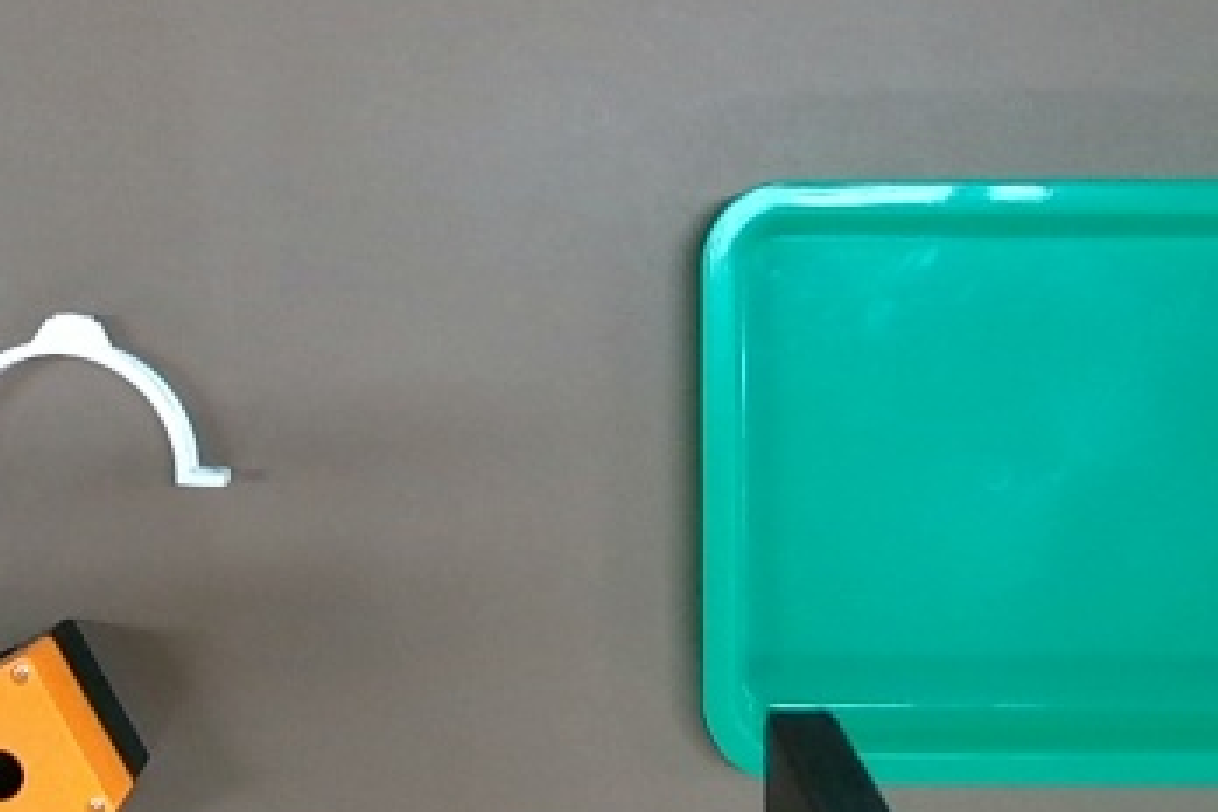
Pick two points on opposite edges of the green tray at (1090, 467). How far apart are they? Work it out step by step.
Real size ≈ 26.3 cm
Edge pixels: (1088, 183), (1088, 778)
Size in pixels = 778 − 183 = 595 px
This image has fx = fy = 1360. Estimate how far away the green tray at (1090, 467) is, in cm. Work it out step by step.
Depth = focal length × real size ÷ size in pixels = 1360 × 26.3 ÷ 595 = 60.1 cm
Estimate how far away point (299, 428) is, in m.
0.625
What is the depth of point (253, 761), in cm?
62.4
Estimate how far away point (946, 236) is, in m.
0.618
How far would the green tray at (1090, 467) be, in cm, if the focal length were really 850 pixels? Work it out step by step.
Depth = focal length × real size ÷ size in pixels = 850 × 26.3 ÷ 595 = 37.6 cm
